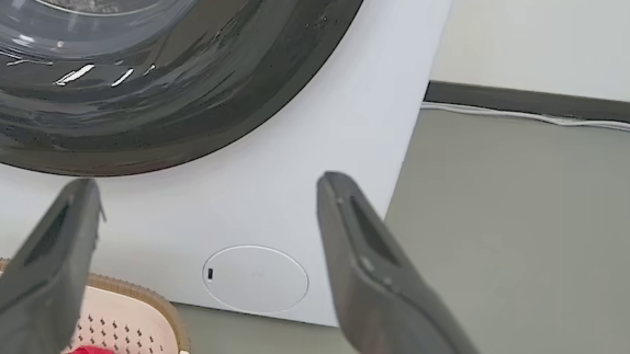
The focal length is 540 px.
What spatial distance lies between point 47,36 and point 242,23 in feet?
0.584

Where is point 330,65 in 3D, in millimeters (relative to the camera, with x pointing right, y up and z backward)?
(12, 91, -440)

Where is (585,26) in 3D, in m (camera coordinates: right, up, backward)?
(0.491, 0.281, -1.084)

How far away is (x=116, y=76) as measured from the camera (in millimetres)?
428

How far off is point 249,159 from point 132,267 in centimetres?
21.4

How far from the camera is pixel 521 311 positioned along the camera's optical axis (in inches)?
30.31

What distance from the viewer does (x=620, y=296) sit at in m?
0.823

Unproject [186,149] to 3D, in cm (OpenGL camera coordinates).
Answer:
(-11.2, 2.4, -46.1)

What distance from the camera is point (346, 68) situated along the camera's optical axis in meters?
0.443

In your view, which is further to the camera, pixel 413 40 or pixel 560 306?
pixel 560 306

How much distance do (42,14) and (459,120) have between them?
880mm

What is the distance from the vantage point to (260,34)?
0.402 m

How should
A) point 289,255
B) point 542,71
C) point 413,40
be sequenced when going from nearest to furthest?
point 413,40
point 289,255
point 542,71

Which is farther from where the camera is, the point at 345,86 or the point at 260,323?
the point at 260,323

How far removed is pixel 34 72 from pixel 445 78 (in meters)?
0.895

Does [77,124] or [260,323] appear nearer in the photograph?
[77,124]

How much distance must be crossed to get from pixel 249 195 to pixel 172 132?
0.118m

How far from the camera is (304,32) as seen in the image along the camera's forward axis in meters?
0.399

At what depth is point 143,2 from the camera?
1.391 feet

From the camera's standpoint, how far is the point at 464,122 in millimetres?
1135

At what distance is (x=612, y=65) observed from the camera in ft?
3.724

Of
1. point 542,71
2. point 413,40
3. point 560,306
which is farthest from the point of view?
point 542,71

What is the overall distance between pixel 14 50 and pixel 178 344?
0.954 ft
